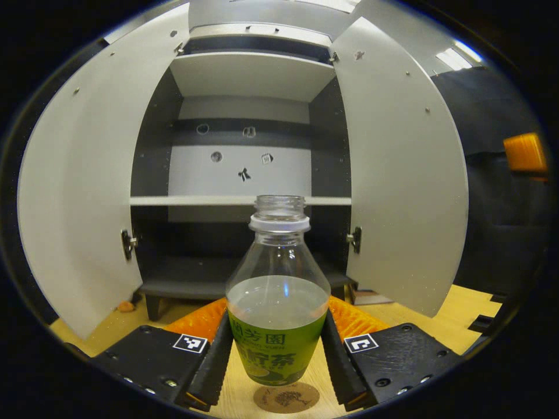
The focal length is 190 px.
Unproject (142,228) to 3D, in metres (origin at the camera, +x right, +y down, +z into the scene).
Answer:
(-0.288, 0.046, 0.315)

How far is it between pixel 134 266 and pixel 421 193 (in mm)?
496

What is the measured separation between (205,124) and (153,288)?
0.571 meters

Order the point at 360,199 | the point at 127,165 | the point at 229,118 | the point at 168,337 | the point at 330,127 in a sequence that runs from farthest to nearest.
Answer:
1. the point at 229,118
2. the point at 330,127
3. the point at 360,199
4. the point at 127,165
5. the point at 168,337

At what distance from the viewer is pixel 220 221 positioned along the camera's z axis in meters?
0.571

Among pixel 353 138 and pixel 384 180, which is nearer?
pixel 384 180

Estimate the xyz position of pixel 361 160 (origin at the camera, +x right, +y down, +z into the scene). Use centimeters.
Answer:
(17.1, -11.6, 34.7)

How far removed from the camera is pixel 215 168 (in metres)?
0.567

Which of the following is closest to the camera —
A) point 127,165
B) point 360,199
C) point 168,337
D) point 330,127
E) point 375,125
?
point 168,337

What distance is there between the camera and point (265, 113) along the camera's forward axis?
0.582 m

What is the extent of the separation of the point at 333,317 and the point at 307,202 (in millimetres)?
292

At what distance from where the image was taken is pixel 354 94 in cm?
33.1

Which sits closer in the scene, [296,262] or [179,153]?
[296,262]

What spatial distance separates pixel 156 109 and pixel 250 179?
0.388m

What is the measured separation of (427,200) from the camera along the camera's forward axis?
0.661 ft

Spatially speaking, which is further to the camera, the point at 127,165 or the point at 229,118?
the point at 229,118

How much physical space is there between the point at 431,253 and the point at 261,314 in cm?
24.9

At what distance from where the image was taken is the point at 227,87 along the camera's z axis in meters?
0.492

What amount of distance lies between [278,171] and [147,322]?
64.0 cm

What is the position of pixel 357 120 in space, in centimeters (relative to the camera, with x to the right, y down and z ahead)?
(17.2, -22.4, 34.2)

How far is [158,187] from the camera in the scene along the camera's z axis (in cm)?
43.5

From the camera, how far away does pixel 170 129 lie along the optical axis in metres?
0.467

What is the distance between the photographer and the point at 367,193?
33.6 centimetres
